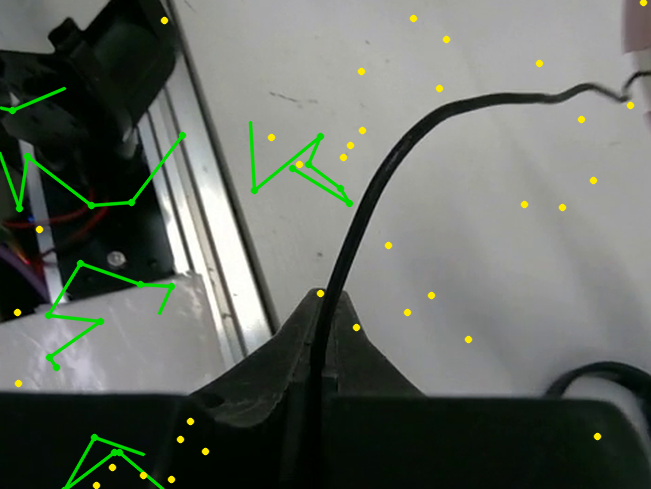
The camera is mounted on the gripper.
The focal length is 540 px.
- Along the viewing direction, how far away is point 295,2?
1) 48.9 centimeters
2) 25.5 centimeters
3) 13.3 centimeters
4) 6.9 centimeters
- 1) 48.9 centimeters
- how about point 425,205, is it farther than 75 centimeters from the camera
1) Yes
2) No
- 2) No
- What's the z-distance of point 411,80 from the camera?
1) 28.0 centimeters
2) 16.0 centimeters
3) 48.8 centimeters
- 3) 48.8 centimeters
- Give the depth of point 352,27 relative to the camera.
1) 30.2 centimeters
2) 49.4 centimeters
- 2) 49.4 centimeters
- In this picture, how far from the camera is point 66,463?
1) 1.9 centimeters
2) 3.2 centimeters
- 2) 3.2 centimeters
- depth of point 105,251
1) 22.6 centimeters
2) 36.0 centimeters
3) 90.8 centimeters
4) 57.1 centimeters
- 2) 36.0 centimeters
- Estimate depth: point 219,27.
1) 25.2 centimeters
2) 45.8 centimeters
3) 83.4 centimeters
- 2) 45.8 centimeters
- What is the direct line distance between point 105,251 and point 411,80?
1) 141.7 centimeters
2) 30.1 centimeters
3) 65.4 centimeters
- 2) 30.1 centimeters
